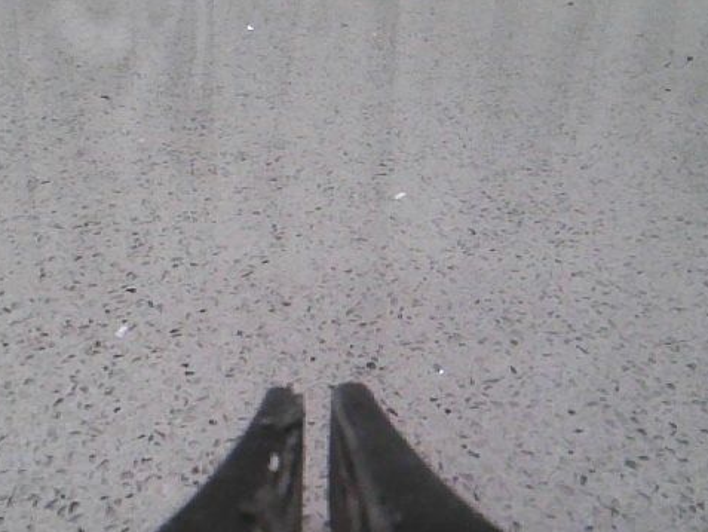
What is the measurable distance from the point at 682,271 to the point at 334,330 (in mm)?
122

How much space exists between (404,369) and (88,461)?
83mm

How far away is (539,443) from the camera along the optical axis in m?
0.180

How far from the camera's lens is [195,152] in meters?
0.290

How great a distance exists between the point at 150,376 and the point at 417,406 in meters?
0.069

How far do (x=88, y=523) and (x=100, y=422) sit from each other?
2.8cm

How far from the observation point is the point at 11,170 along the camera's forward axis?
0.870 feet

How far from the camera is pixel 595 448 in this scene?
181 millimetres

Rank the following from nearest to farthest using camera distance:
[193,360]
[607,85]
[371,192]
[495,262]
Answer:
[193,360] < [495,262] < [371,192] < [607,85]

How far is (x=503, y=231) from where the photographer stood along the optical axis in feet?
0.855

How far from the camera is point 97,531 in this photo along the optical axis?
0.148 m

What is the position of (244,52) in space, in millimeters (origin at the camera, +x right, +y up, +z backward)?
(-59, 115, -392)

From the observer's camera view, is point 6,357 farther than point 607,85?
No

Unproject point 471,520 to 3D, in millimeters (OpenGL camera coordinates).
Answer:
(12, -26, -75)

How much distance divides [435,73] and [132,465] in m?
0.286

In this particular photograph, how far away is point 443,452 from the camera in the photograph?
17.5 centimetres

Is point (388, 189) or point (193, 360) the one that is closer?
point (193, 360)

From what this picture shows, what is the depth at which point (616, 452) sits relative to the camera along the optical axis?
0.180m

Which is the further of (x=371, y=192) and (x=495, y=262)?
(x=371, y=192)

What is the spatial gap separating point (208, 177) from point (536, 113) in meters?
0.167

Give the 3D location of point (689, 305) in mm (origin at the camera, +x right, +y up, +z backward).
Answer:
(103, -12, -234)

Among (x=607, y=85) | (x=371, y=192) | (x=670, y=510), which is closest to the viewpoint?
(x=670, y=510)

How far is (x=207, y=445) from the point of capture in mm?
169
